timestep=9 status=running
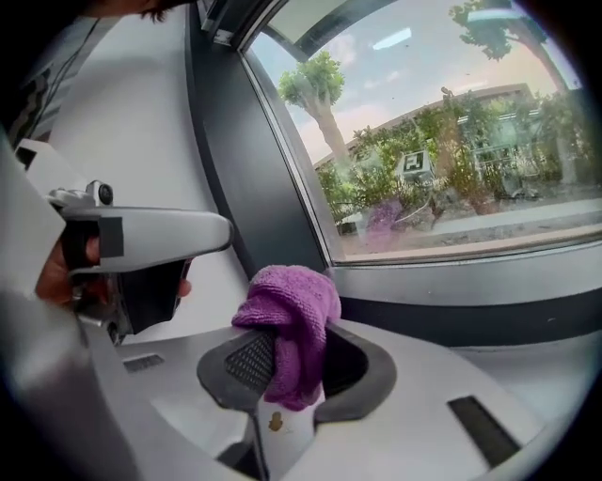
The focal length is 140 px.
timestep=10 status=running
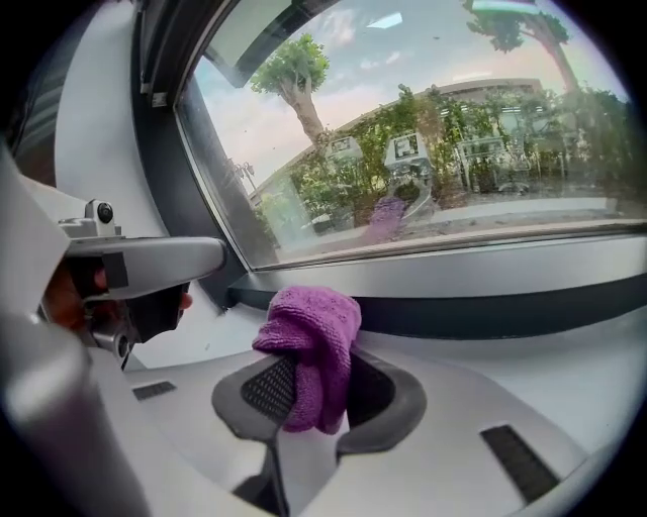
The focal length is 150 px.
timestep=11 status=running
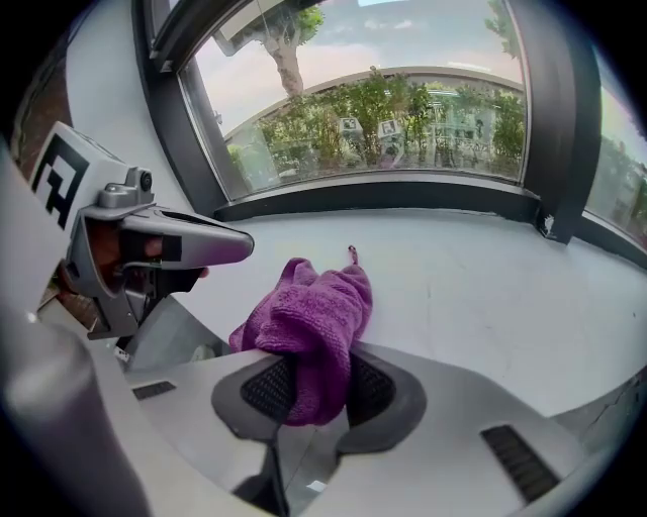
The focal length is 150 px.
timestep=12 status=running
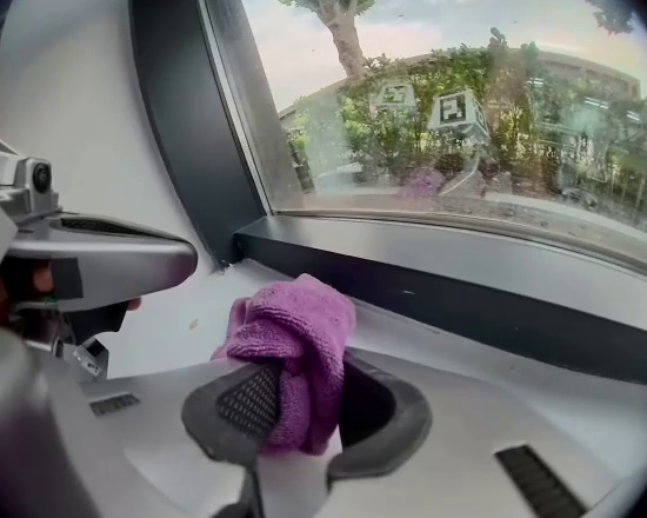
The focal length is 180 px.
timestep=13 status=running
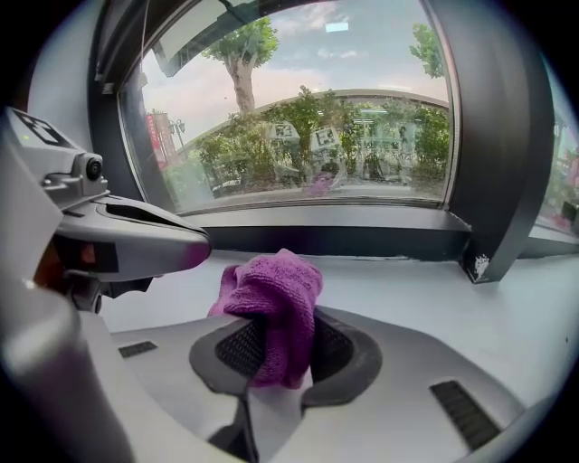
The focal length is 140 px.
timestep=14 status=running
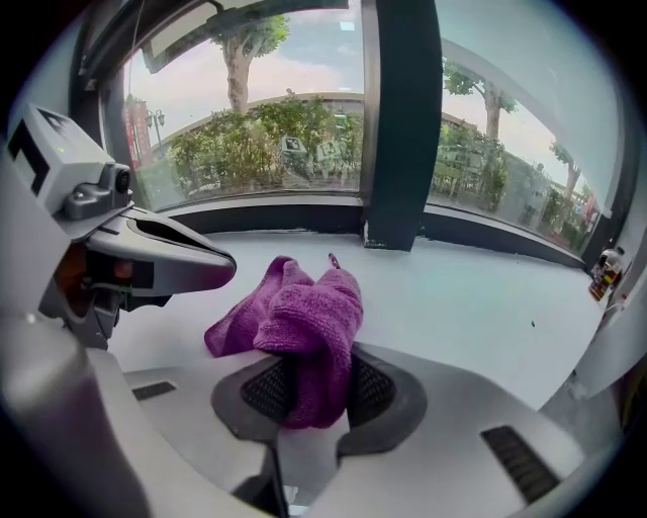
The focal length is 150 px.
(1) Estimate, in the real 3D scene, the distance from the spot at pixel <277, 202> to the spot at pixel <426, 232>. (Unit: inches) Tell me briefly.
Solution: Around 11.1 in, point to point.
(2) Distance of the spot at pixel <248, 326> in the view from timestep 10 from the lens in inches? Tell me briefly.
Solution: It's 10.5 in away.
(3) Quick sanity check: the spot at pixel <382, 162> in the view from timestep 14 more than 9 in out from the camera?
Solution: No.
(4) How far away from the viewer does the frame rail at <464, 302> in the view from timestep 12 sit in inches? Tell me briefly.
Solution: 3.8 in.
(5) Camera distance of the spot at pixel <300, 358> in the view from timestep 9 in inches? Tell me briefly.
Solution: That's 3.1 in.
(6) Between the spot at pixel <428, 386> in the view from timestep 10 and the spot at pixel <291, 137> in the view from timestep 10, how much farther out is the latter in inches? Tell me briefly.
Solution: Just about 3.5 in.
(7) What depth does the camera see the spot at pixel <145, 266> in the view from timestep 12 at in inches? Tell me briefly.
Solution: Around 2.5 in.
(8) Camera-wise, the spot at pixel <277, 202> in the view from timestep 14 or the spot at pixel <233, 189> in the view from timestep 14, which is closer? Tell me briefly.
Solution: It's the spot at pixel <277, 202> in the view from timestep 14.
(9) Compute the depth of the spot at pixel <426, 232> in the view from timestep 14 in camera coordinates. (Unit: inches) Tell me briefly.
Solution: It's 9.8 in away.
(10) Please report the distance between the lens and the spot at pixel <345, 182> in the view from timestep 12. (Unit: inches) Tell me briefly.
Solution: It's 8.2 in away.
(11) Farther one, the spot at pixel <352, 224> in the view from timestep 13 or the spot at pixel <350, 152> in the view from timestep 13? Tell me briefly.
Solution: I think the spot at pixel <350, 152> in the view from timestep 13.
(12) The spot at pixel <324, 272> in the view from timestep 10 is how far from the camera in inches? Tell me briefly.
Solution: 8.3 in, roughly.
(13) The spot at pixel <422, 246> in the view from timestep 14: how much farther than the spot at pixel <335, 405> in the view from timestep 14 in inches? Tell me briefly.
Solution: That's about 6.4 in.
